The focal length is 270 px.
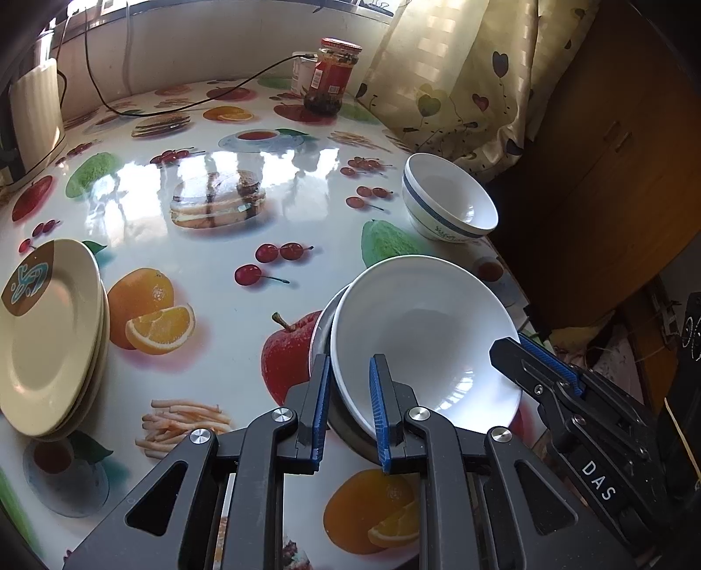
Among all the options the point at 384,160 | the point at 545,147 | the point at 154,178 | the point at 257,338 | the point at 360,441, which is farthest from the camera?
the point at 545,147

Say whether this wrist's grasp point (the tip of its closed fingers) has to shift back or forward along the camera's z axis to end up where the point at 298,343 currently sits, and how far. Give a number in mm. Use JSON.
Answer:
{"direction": "forward", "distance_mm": 49}

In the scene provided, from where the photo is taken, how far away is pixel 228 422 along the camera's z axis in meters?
0.139

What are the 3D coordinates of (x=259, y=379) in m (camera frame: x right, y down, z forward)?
(-0.057, 0.054, 0.159)

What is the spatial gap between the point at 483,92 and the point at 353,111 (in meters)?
0.353

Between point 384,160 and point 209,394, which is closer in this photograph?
point 209,394

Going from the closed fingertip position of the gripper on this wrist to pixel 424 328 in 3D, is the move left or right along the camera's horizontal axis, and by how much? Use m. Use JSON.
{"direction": "right", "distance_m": 0.047}

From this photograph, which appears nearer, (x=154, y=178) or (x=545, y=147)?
(x=154, y=178)

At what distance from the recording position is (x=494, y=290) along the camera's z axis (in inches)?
10.71

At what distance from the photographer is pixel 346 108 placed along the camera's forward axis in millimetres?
420

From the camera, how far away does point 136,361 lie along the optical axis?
0.134 metres

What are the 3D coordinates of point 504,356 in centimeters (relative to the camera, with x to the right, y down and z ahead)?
(8.6, 3.4, 12.7)

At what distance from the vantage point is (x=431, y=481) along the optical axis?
0.052 m

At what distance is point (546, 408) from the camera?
9.1 cm

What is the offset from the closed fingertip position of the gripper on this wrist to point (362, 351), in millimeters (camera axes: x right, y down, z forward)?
(8, -5, 8)

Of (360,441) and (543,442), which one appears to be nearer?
(360,441)

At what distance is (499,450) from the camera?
57mm

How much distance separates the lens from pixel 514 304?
0.899ft

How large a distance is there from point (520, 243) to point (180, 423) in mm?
1054

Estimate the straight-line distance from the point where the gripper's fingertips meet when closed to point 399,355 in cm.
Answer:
3.9

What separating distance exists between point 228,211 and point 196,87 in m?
0.410

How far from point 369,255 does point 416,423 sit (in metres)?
0.181

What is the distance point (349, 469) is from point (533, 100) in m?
1.020

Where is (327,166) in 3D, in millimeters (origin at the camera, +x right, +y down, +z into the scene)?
(-24, -151, 294)

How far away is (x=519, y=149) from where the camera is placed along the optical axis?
0.458 meters

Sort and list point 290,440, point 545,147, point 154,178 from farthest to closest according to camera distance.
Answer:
point 545,147
point 154,178
point 290,440

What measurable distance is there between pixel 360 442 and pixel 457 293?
0.103 meters
